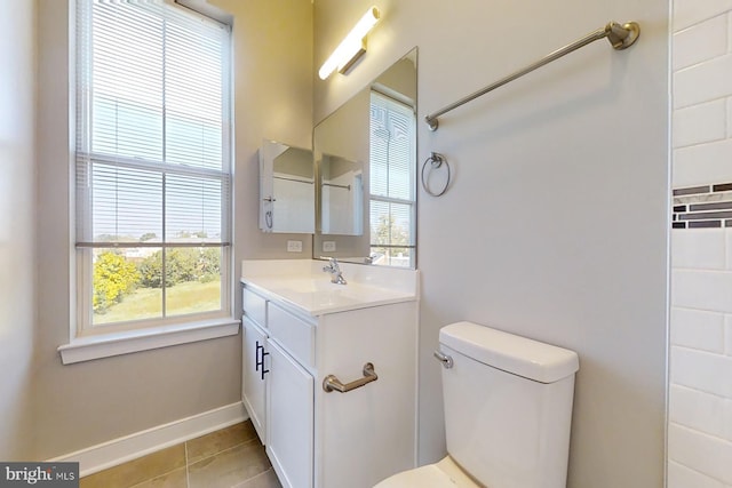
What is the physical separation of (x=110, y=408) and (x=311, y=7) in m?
2.86

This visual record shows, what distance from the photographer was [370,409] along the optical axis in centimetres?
107

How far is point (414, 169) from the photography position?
1241 mm

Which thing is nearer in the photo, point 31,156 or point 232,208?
point 31,156

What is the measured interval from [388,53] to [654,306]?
4.72ft

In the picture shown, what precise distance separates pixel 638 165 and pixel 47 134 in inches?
89.0

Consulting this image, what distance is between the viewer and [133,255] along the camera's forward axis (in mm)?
1566

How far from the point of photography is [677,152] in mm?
597

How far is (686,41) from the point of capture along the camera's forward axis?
58 centimetres

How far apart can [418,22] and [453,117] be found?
1.65 feet

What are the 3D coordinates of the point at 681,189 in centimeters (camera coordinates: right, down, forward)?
(67, -12, 59)

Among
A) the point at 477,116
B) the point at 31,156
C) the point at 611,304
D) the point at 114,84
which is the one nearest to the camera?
the point at 611,304

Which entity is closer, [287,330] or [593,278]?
[593,278]

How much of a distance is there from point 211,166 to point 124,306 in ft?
3.12

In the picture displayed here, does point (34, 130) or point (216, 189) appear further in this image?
point (216, 189)

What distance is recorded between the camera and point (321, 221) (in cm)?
198

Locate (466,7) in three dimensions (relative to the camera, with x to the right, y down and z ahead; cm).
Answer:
(37, -87, 102)

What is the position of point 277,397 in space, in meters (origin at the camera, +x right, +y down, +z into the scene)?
(-0.39, 0.68, 1.23)

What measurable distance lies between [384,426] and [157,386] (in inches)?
52.9

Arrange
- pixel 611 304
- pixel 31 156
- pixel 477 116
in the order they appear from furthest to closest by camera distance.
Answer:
pixel 31 156, pixel 477 116, pixel 611 304

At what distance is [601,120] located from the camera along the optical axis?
27.9 inches

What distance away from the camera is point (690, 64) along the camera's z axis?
58 cm

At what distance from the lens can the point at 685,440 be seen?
58 centimetres
